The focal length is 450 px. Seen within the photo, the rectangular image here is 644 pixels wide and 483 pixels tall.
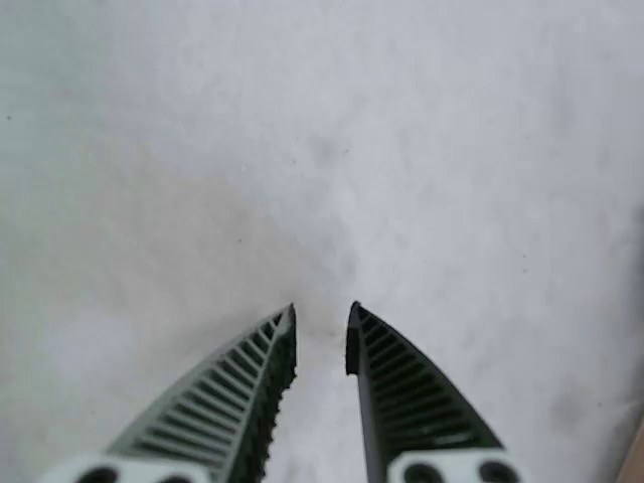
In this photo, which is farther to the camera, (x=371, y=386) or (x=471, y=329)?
(x=471, y=329)

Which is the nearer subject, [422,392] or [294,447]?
[422,392]

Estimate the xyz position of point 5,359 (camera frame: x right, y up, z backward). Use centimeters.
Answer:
(-9.4, -3.5, -13.6)

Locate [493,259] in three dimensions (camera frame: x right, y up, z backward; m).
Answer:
(0.049, -0.005, -0.130)

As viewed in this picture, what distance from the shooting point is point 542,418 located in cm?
13.6

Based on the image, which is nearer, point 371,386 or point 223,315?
point 371,386

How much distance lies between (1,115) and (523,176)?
14.6 centimetres

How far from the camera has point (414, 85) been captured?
0.407 ft

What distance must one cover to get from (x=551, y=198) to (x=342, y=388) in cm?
8.1

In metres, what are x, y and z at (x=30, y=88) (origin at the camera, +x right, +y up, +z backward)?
(-0.080, 0.042, -0.125)

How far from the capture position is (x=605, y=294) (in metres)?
0.131

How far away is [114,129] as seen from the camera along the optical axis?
0.415 ft

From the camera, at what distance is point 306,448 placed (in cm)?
13.8

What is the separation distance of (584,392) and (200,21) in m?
0.151

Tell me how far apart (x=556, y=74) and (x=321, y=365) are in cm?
10.4

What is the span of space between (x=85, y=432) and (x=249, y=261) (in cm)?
7.3

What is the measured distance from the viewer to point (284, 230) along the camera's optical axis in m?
0.129

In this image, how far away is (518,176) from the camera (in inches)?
5.00

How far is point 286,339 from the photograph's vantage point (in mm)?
113

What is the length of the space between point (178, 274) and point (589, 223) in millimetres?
118

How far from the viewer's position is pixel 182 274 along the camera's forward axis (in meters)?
0.131
